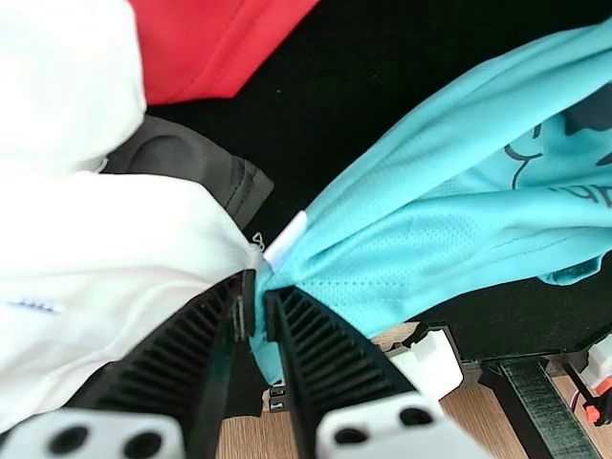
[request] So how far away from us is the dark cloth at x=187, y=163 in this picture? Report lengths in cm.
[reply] Maybe 15.7 cm.
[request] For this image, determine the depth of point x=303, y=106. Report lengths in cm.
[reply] 16.9 cm.
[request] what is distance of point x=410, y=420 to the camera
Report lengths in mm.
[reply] 80 mm.
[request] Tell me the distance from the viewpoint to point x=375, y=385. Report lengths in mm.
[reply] Close to 88 mm.
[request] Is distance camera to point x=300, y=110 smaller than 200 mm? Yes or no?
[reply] Yes
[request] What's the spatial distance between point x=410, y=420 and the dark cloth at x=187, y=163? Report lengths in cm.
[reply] Roughly 11.5 cm.
